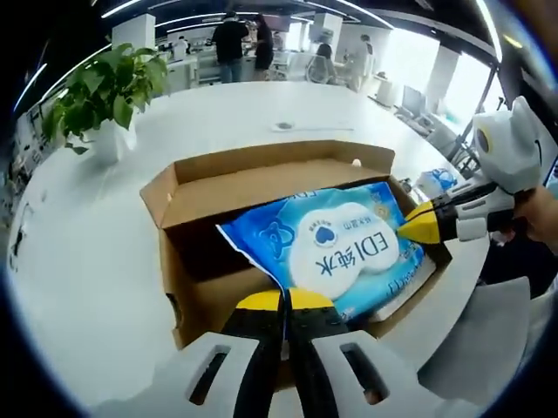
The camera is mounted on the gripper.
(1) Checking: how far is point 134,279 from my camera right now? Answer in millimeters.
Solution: approximately 175 mm
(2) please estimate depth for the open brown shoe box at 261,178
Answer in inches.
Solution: approximately 9.6 in
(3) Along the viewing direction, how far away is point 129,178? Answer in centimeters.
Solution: approximately 28.9 cm
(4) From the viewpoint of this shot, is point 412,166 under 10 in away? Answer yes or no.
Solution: no
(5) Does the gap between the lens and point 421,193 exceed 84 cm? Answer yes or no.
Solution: no
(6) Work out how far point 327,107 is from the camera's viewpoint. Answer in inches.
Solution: approximately 24.7 in
